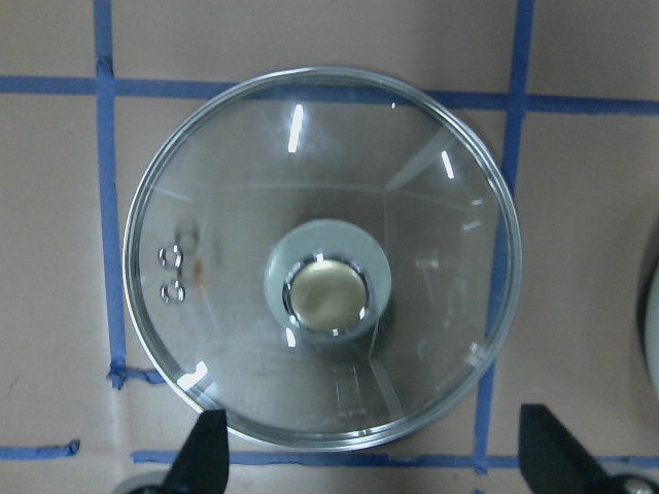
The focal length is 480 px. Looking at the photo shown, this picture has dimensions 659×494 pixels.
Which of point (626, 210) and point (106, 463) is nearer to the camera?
point (626, 210)

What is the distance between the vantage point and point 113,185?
0.283 m

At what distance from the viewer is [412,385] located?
309mm

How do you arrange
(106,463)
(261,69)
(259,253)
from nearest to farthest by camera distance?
(261,69) < (259,253) < (106,463)

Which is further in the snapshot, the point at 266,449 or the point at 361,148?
the point at 266,449

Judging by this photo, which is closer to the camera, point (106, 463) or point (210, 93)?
point (210, 93)

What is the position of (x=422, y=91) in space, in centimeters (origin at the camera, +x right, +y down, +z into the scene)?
(5.1, -9.0, 27.6)

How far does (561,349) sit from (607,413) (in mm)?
58

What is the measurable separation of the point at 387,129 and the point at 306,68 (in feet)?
0.190

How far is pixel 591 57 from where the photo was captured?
0.274m

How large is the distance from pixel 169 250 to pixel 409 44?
186 mm

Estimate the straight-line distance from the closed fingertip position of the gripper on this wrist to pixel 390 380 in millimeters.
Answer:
153

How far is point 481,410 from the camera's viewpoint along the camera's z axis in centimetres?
31.5

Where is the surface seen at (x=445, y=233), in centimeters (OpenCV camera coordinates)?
(6.8, -0.8, 29.2)

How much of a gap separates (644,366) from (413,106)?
0.227 meters

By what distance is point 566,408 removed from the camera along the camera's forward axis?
0.316 meters

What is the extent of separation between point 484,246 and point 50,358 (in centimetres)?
28.2

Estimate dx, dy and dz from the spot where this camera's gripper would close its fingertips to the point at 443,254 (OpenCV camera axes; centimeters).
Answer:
(5.6, -5.3, 13.4)

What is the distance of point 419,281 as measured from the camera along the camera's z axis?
297 millimetres

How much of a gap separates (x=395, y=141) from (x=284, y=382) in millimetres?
167

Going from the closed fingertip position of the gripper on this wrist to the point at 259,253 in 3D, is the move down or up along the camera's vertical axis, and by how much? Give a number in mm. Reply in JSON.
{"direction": "up", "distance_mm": 54}

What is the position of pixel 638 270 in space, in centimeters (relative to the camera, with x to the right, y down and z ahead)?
(19.2, 1.5, 29.9)

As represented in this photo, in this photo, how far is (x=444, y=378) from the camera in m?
0.309

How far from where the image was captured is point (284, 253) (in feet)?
0.814

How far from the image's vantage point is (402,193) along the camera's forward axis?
0.287m

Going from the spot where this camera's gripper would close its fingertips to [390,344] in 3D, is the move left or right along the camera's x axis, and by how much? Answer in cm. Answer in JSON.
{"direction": "right", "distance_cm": 2.4}

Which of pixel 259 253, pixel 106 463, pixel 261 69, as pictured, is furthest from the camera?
pixel 106 463
